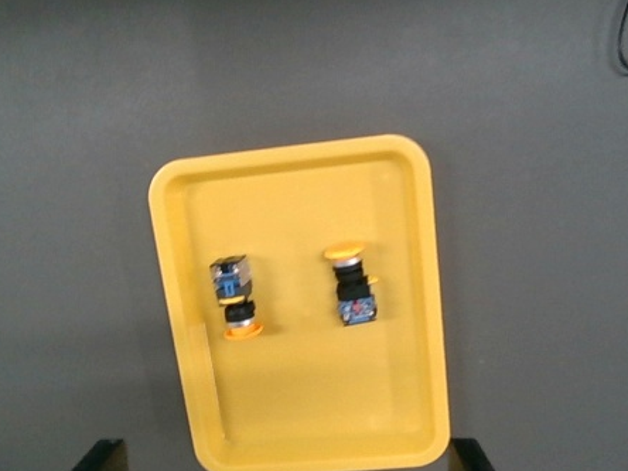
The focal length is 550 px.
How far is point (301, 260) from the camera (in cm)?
55.2
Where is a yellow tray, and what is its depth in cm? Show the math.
Pixel: (314, 396)
Edge pixels: (171, 326), (438, 296)
Apparent span = sqrt((438 - 171)**2 + (326 - 296)**2) = 269 px
Actual span ~ 26.4 cm
Distance from the camera = focal length * actual span / apparent span = 550 * 26.4 / 269 = 54.0 cm
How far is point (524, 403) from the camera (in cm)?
56.6
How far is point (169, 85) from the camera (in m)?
0.529
